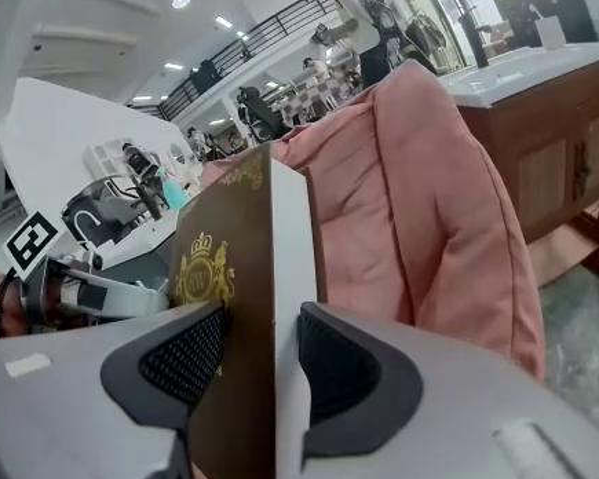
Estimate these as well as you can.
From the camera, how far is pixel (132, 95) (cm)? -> It's 485.1 centimeters away.
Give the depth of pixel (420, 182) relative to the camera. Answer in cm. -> The camera is 28.9 centimeters from pixel (420, 182).
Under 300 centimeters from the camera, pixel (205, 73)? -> No.
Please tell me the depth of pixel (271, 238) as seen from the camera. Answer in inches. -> It's 4.0 inches away.
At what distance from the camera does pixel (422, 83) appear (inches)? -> 10.3 inches or so.
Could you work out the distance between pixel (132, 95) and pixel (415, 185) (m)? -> That's roughly 9.102 meters.
